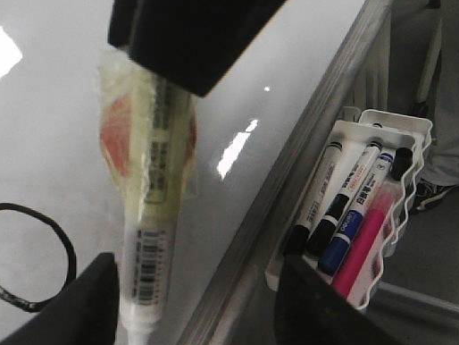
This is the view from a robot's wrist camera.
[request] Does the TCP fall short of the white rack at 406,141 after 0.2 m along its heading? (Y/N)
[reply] Y
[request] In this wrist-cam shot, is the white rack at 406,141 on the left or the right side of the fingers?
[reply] Right
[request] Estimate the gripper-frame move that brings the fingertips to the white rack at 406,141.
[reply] Right by 0.215 m, down by 0.067 m, forward by 0.325 m
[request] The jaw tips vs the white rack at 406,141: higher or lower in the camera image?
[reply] Lower
